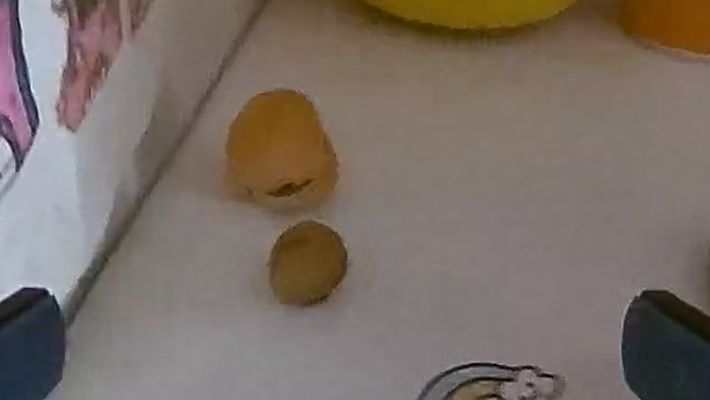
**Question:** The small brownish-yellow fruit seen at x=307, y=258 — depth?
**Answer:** 29.0 cm.

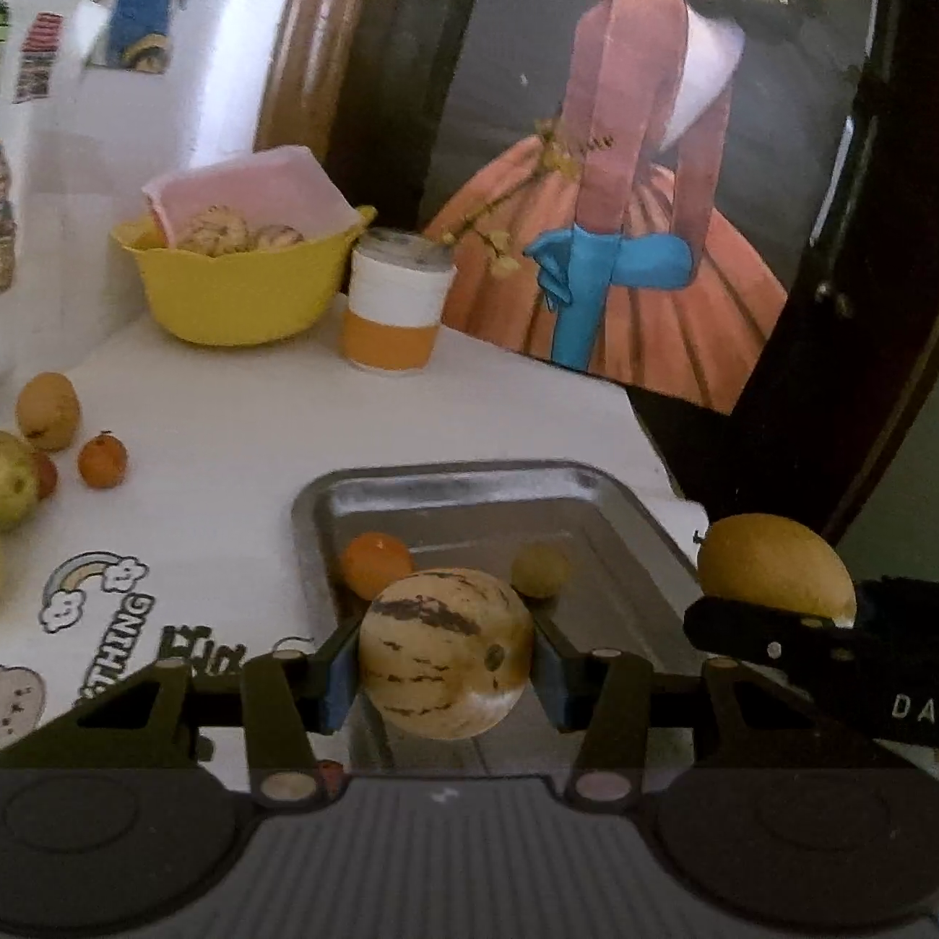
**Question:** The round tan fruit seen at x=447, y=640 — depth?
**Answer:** 12.2 cm.

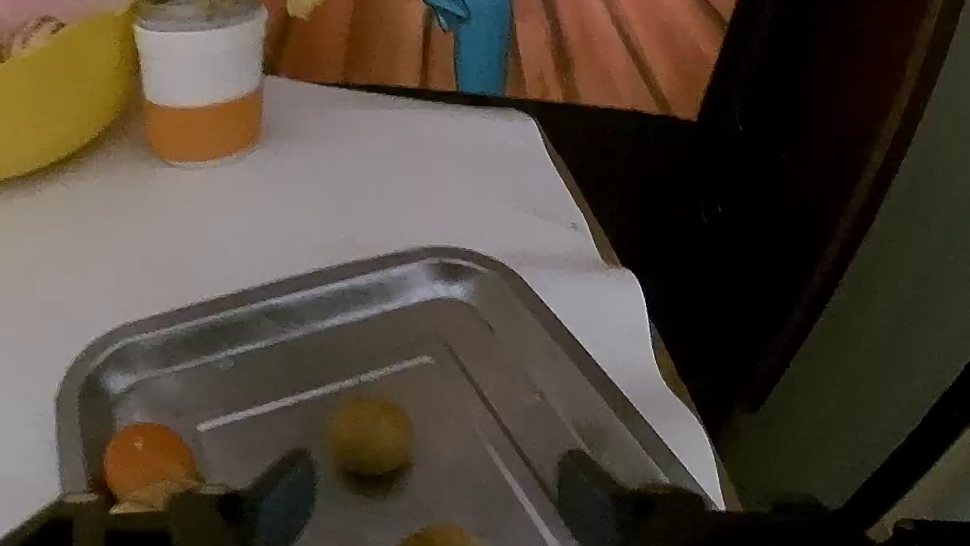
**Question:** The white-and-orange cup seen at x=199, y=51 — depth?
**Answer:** 30.5 cm.

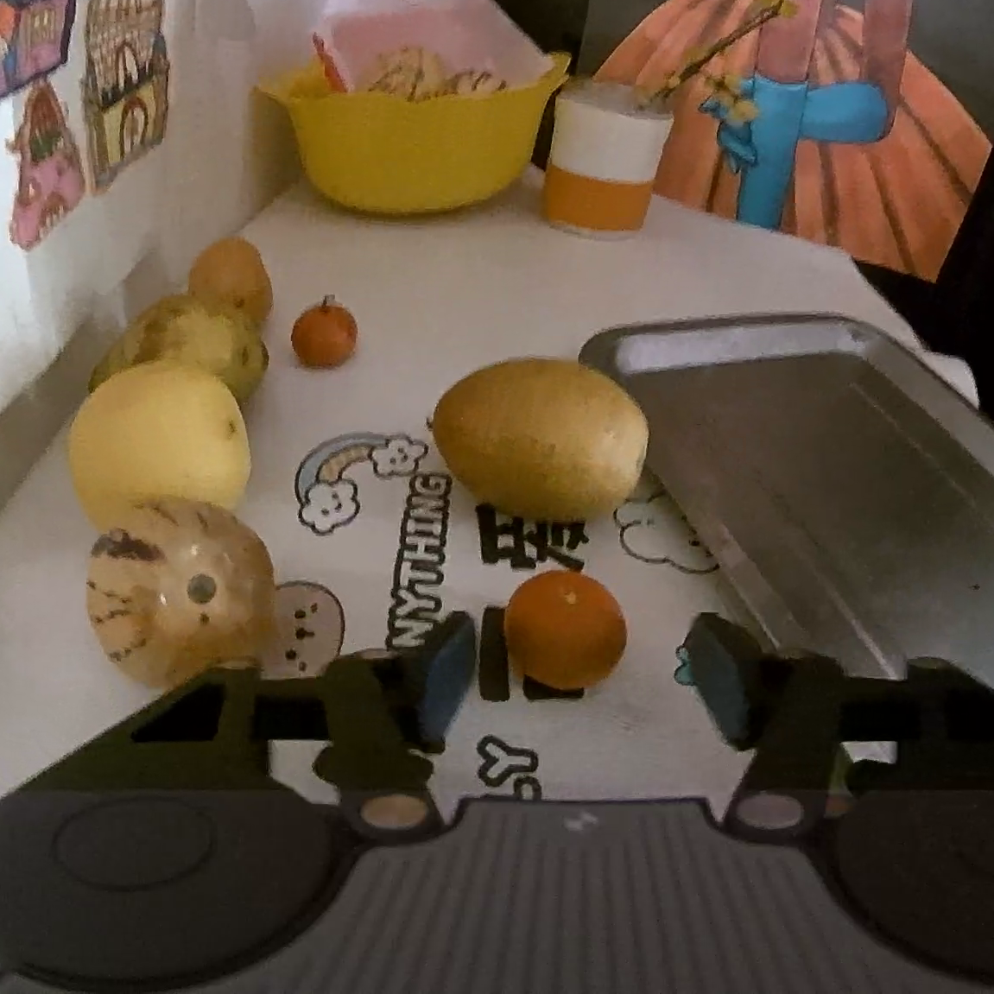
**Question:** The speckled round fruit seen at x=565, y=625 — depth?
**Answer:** 15.5 cm.

